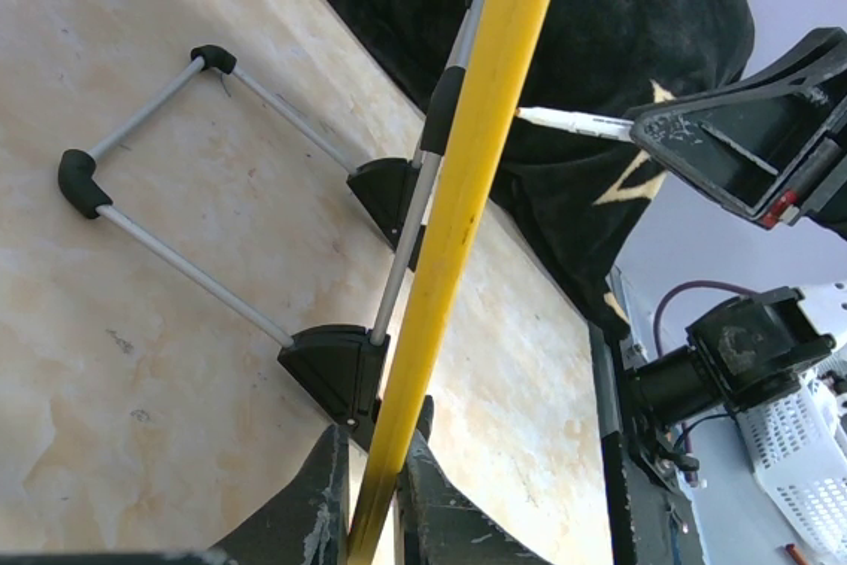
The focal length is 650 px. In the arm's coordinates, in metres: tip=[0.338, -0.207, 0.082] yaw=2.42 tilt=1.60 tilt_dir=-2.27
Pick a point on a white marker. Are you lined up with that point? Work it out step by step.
White marker: at (577, 122)
Going straight down, the gripper lands at: (203, 546)
Error right in the image ≈ 0.110 m
Error up in the image ≈ 0.230 m
Image right, in the arm's axes = (cos(yaw), sin(yaw)) = (cos(2.42), sin(2.42)) = (-0.751, 0.661)
Image up, in the arm's axes = (-sin(yaw), cos(yaw)) = (-0.661, -0.751)
Move = error right × image right + error up × image up = 0.110 × (-0.751, 0.661) + 0.230 × (-0.661, -0.751) = (-0.235, -0.100) m
Target = tip + move = (0.338, -0.207) + (-0.235, -0.100) = (0.103, -0.307) m
Length of the move = √((-0.235)² + (-0.100)²) = 0.255 m
Lined up (within 0.02 m)? 0.255 ≥ 0.02, so no
